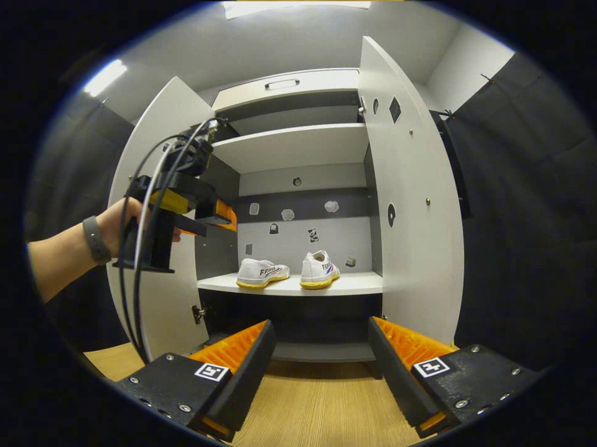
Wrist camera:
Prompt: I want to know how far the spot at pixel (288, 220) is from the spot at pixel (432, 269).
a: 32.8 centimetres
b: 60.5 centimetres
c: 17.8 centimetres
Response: b

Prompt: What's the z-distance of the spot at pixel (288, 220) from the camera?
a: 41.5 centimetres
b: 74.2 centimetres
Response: b

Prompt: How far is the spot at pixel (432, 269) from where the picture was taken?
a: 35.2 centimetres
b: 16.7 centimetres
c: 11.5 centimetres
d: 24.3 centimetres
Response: b

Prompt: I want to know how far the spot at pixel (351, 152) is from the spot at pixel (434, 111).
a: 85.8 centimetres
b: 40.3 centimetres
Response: a

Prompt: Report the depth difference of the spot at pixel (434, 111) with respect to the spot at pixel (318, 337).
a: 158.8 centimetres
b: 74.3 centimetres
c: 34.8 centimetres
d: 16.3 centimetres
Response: c

